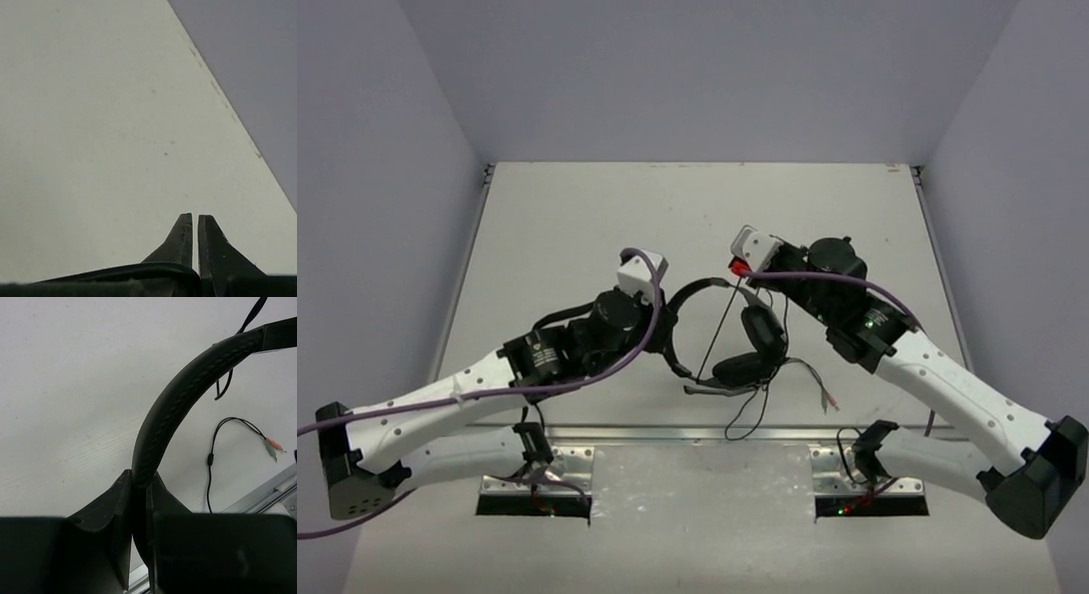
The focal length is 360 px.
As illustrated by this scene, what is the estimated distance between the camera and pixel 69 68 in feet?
1.71

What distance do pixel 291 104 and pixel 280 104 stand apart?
2.0 centimetres

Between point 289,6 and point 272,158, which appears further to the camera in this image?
point 272,158

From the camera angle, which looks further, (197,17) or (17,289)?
(197,17)

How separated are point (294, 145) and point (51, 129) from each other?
16.26 inches

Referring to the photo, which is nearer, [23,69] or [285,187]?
[23,69]

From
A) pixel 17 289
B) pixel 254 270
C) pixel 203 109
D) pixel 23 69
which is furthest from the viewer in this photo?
pixel 203 109

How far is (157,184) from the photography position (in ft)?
1.71

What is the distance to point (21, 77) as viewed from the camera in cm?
47.7

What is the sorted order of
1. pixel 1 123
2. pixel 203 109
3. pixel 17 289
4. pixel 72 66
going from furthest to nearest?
pixel 203 109, pixel 72 66, pixel 1 123, pixel 17 289

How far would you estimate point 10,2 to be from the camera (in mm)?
514

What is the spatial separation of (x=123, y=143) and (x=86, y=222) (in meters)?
0.13

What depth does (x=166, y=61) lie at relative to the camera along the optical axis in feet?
2.08

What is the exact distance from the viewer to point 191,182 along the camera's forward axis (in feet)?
1.82

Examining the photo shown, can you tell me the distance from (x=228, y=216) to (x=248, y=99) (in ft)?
0.75

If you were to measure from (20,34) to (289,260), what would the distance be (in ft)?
1.80

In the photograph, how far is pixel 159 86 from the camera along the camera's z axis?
0.60 metres

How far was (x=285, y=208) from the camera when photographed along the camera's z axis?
2.135ft

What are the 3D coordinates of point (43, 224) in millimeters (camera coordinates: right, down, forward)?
(-116, 85, 415)

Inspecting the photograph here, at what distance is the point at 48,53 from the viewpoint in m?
0.51

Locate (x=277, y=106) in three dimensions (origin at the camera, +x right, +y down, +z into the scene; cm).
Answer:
(23.1, -7.6, 62.4)

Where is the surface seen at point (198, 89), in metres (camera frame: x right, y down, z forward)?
(0.092, -0.108, 0.652)

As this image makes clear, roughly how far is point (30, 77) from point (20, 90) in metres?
0.03
